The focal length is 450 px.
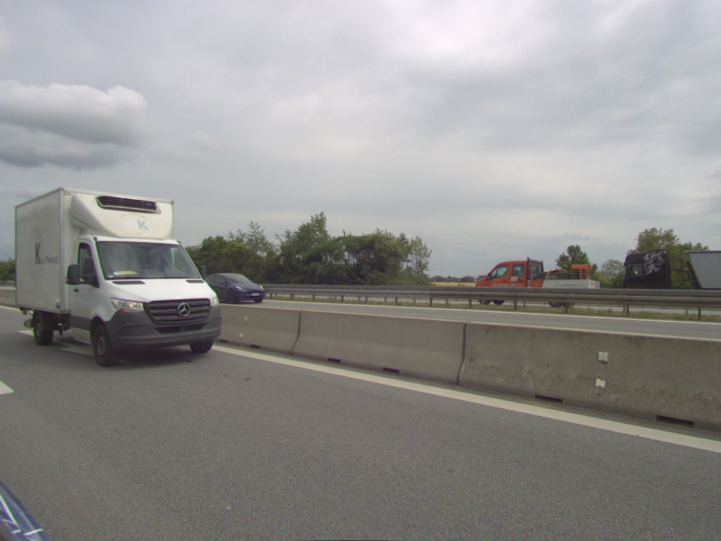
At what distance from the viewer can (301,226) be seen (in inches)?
2753

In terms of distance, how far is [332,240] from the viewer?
3042 inches

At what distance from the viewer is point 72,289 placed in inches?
331

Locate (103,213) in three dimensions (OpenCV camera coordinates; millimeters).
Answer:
(-5724, -1242, 9919)

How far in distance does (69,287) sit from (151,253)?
2.00 m

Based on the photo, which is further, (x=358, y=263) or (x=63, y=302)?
(x=358, y=263)

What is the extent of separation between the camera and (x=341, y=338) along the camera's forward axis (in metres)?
7.70

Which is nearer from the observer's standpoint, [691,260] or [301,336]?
[301,336]

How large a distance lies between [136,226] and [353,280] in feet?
171

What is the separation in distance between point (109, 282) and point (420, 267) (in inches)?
2436

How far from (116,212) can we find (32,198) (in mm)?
1584

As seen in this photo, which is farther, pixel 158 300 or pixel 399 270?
pixel 399 270

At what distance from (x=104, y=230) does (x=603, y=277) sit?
20.1 meters

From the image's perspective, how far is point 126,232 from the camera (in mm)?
9974

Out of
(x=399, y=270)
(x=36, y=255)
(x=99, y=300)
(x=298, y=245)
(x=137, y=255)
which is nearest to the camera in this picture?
(x=99, y=300)

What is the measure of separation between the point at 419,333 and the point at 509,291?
42.3 ft

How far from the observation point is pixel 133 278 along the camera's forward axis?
9.09m

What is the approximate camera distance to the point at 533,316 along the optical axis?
1563 cm

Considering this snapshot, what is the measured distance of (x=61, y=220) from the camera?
30.4 ft

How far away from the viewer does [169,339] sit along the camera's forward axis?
9.22m

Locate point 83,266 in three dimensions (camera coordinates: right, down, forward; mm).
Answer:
(-6188, -85, 9951)

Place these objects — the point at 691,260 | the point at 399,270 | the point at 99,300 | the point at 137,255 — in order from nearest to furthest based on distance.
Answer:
the point at 99,300
the point at 137,255
the point at 691,260
the point at 399,270

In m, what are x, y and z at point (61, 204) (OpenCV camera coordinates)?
(-6.44, -1.37, 9.59)
